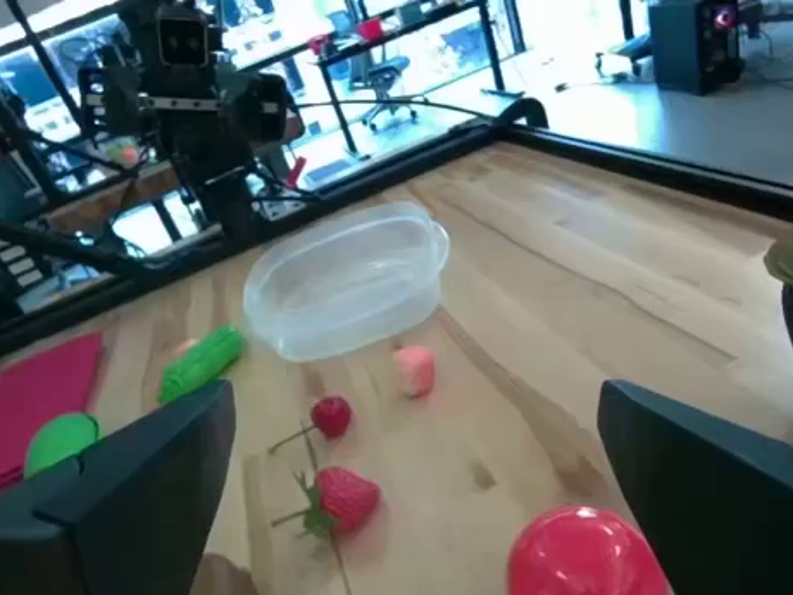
Operator: If a wiper moved leftward across the whole photo, which would it pass later, the strawberry at pixel 342,494 or the red ball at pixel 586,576?
Robot: the strawberry
Operator: When pixel columns are numbered from the right, which object has the smaller column index, the strawberry at pixel 342,494 or the red ball?
Robot: the red ball
Operator: If the red ball and the strawberry at pixel 342,494 were slid sideways until both sat on one line of sight from the camera, which would block the view of the other, the red ball or the strawberry at pixel 342,494?
Robot: the red ball
